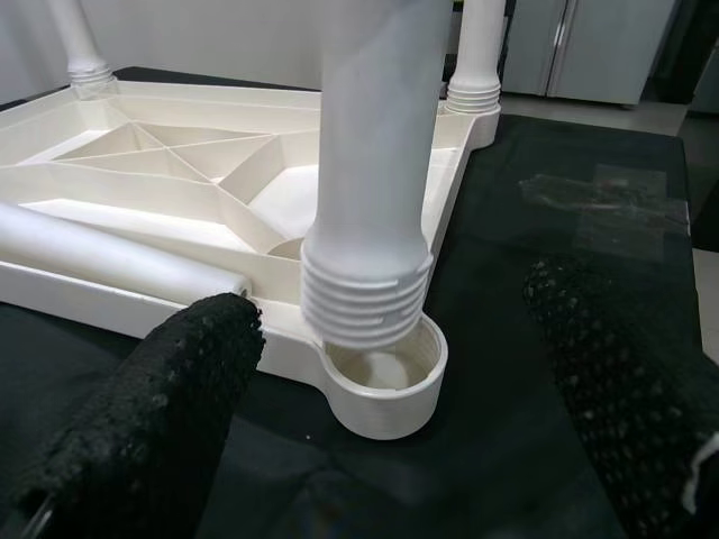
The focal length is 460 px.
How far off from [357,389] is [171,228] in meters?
0.210

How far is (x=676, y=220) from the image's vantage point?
14.38 inches

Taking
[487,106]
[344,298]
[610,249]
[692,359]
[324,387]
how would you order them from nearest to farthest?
1. [692,359]
2. [344,298]
3. [324,387]
4. [610,249]
5. [487,106]

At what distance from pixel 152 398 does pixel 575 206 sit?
15.71 inches

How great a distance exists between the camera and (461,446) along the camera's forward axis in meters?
0.209

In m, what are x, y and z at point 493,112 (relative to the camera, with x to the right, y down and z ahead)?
(0.135, -0.160, 0.465)

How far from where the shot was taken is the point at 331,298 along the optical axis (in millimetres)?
165

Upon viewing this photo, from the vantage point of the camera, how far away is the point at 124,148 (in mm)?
426

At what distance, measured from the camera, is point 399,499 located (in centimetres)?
19.1

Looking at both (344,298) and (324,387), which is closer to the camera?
(344,298)

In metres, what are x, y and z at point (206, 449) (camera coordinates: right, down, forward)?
(-0.025, 0.029, 0.072)

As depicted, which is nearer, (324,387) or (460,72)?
(324,387)

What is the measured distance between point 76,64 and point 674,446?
60.5 cm

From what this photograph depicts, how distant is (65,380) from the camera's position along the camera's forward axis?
24.6 centimetres

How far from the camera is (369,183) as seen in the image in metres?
0.144

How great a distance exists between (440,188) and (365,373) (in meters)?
0.194

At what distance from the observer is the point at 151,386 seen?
0.204 feet

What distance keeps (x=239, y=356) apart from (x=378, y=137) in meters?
0.078

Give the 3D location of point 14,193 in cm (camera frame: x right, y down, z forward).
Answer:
(-28.4, -6.1, 36.8)

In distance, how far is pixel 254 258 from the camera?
24.9cm

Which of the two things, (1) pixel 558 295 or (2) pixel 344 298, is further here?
(2) pixel 344 298

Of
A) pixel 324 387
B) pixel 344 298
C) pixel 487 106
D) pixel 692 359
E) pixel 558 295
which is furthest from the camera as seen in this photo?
pixel 487 106

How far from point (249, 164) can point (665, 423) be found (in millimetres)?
353
